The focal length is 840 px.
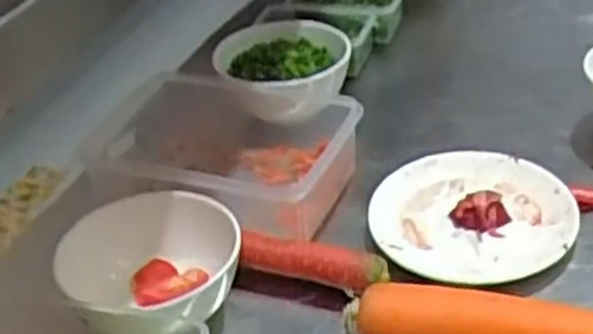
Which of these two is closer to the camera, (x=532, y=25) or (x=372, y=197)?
(x=372, y=197)

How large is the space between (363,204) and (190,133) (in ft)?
0.74

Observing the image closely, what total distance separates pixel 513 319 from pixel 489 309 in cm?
1.8

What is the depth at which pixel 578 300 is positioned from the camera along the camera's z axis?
24.93 inches

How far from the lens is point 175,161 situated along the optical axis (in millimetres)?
885

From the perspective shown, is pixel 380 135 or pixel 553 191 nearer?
pixel 553 191

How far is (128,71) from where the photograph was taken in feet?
3.69

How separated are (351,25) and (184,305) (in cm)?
58.9

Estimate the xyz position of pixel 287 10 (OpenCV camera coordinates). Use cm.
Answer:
(-1.0, -19.0, 104.1)

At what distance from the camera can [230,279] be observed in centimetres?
67.2

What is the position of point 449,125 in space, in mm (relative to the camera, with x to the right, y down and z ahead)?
(157, -43, 856)

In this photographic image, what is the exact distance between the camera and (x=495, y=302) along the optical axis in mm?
583

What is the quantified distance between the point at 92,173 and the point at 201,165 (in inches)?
6.27

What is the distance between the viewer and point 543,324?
0.57 meters

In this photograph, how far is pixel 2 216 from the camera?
2.679 feet

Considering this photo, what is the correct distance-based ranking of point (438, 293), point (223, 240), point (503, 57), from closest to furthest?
point (438, 293), point (223, 240), point (503, 57)

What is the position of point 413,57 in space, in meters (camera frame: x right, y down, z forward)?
(0.146, -0.136, 1.045)

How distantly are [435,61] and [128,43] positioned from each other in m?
0.38

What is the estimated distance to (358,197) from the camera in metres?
0.77

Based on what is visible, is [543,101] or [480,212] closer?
[480,212]

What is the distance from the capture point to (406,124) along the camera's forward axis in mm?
849

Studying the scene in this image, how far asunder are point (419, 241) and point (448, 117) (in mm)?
203

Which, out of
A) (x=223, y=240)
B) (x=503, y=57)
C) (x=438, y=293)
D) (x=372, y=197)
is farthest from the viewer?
(x=503, y=57)
